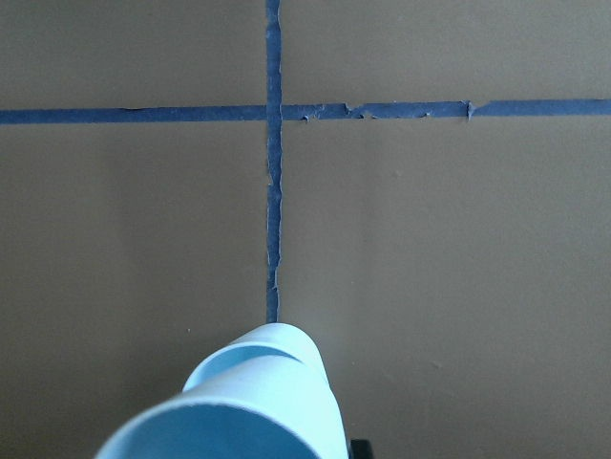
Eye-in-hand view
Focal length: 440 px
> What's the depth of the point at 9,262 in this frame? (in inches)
12.3 inches.
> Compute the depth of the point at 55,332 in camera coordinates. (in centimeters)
31.1 centimeters.
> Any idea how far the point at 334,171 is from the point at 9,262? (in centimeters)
23.8 centimeters.
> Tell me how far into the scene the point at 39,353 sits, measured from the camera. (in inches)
12.3 inches.
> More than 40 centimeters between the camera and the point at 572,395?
Nope.
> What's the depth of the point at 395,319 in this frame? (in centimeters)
29.1 centimeters.
